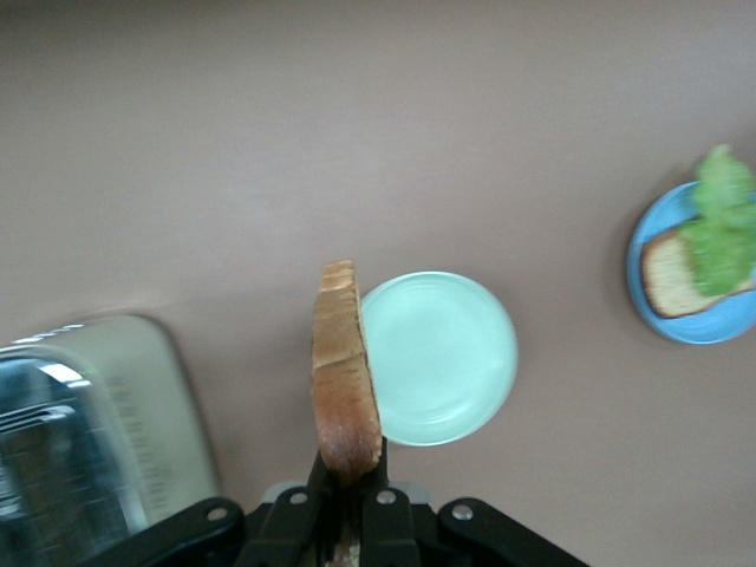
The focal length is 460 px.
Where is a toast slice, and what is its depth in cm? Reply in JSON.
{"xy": [347, 424], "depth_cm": 13.1}
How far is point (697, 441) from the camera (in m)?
0.586
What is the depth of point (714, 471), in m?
0.592
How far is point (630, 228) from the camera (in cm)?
54.8
